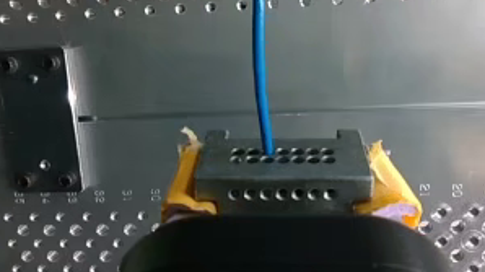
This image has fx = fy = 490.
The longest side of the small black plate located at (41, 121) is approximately 10cm.
